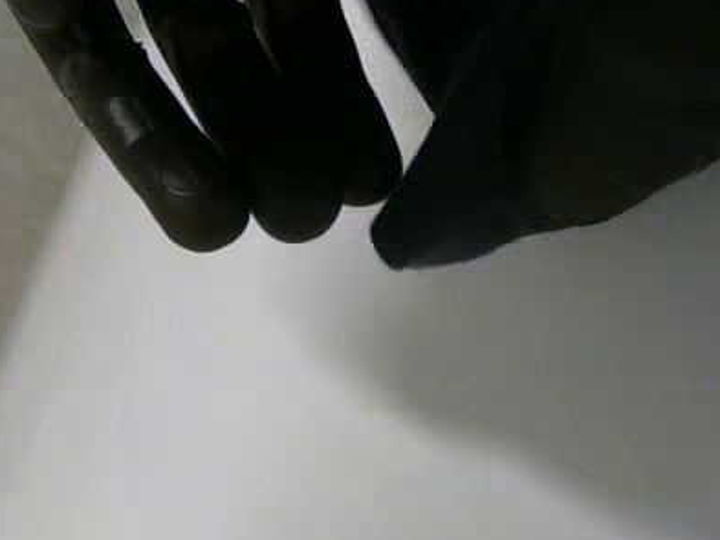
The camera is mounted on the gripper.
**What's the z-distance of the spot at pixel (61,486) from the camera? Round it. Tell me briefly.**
Estimated at 15 inches.

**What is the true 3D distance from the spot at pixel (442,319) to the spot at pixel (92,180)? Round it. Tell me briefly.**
I get 15 inches.

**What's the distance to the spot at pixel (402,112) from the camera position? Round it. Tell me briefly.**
About 10 inches from the camera.

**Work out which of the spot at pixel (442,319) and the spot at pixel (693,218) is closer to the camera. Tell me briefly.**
The spot at pixel (693,218).

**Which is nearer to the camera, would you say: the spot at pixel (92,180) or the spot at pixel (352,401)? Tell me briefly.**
Closer: the spot at pixel (352,401)

